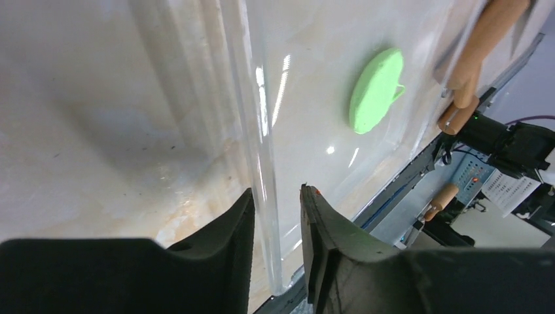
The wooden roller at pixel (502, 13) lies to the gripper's right.
